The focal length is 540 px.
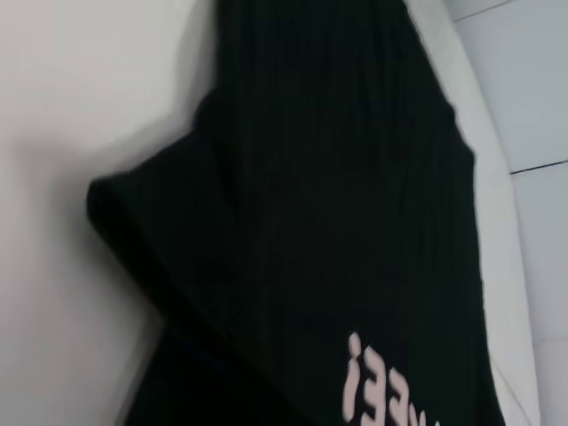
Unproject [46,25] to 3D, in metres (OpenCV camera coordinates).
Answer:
(-0.073, -0.060, 0.172)

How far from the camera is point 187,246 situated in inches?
7.60

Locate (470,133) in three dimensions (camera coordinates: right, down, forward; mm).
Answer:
(295, -127, 831)

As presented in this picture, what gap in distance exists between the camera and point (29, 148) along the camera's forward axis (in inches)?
6.16

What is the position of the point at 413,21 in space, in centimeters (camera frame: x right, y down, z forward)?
(15.7, -22.6, 63.1)

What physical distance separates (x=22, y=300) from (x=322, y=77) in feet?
0.843

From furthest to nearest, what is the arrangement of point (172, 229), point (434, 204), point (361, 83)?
1. point (434, 204)
2. point (361, 83)
3. point (172, 229)

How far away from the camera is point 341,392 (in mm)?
285

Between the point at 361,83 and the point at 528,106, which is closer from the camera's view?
the point at 361,83

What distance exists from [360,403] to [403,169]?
22.8 centimetres

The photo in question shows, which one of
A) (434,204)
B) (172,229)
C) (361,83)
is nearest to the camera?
(172,229)

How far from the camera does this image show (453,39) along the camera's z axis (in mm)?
864

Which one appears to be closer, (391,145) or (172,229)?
(172,229)

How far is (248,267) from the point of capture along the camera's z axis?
8.74 inches

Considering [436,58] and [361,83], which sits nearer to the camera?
[361,83]

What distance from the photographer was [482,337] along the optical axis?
1.954ft

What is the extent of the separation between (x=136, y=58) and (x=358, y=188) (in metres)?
0.200

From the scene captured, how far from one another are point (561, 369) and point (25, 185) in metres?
0.982

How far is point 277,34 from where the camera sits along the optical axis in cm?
30.9

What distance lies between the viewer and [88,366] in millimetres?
157

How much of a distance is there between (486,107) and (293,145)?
2.845ft

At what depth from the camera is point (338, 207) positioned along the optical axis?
1.096ft

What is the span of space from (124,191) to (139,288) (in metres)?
0.034
